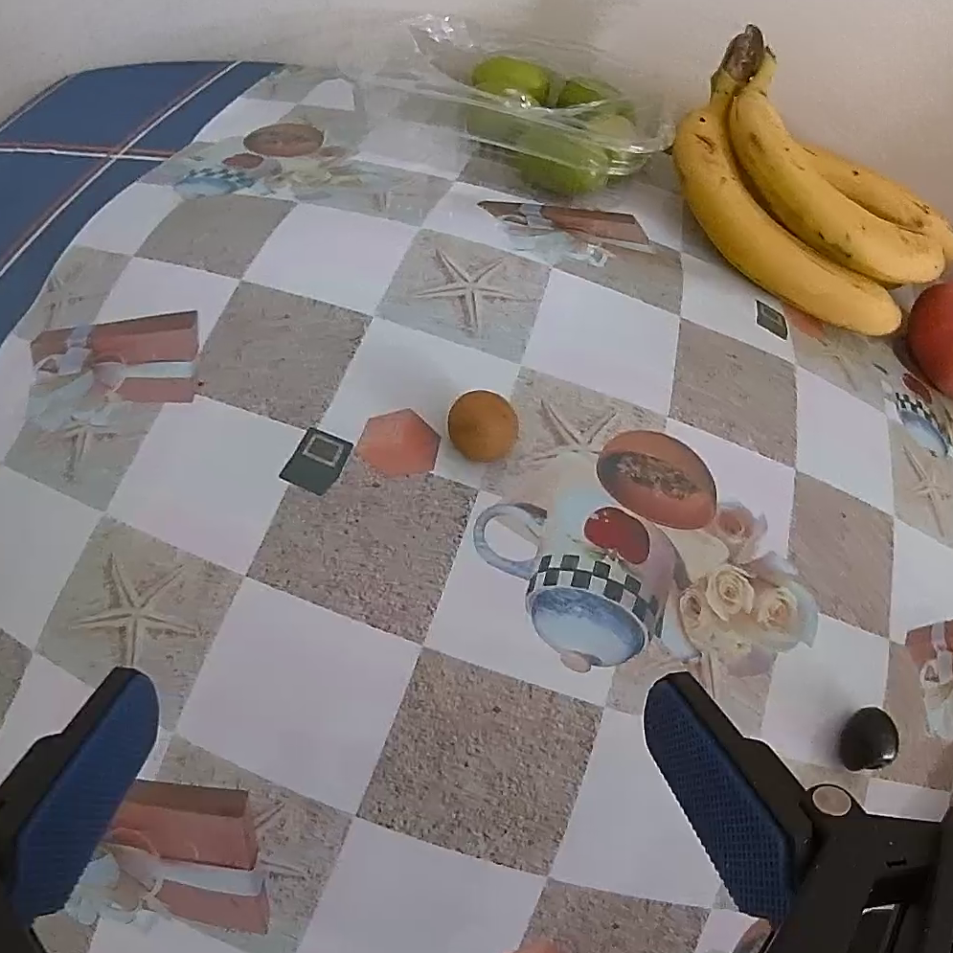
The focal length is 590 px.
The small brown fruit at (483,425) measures 2.6cm across.
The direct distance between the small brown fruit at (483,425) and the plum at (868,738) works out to 19.2cm.
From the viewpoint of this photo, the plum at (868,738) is 15.3cm away.
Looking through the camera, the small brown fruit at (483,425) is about 20.3cm away.
